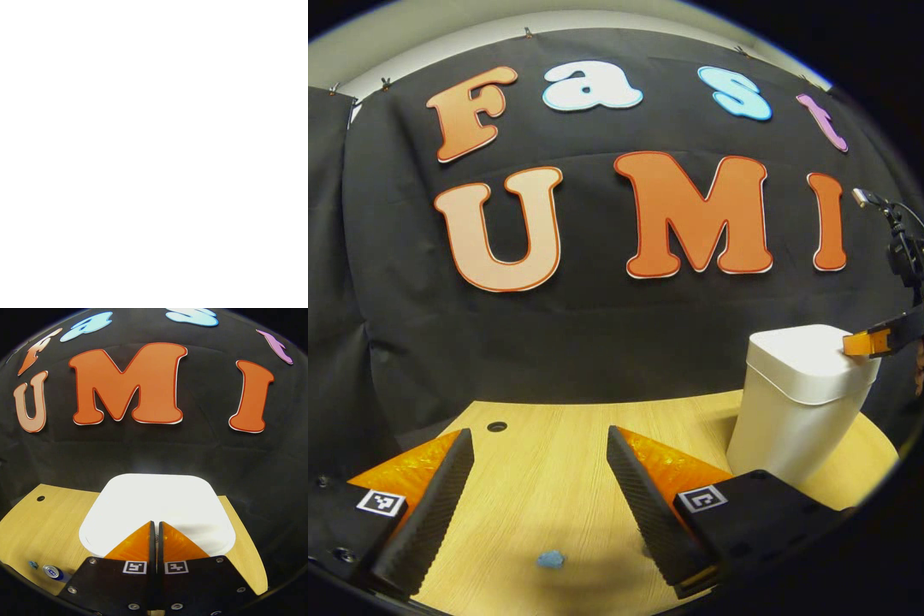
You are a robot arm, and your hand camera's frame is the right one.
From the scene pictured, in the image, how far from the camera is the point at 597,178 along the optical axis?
1.912 feet

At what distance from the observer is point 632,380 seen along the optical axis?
0.67 m

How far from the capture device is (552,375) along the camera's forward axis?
2.129ft

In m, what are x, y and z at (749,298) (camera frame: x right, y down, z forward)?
(0.331, -0.025, 0.615)

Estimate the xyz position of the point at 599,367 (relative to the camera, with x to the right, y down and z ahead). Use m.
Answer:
(-0.036, 0.166, 0.653)

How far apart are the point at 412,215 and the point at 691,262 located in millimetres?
754

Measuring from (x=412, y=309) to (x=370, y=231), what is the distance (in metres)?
0.31

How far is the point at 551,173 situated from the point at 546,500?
751 millimetres

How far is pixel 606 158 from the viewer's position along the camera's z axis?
0.57m

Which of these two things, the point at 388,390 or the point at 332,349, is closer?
the point at 332,349

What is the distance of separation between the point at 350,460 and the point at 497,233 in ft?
2.70

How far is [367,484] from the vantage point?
0.169ft

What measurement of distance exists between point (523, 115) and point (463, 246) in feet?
1.50

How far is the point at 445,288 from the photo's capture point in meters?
0.62

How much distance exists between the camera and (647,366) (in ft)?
2.18

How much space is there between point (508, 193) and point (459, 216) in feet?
0.47

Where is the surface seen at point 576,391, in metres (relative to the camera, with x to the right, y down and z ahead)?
(-0.092, 0.239, 0.659)

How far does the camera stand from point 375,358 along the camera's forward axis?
53.8 cm

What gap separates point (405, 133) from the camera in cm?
52.2

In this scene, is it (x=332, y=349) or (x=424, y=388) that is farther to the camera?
(x=424, y=388)
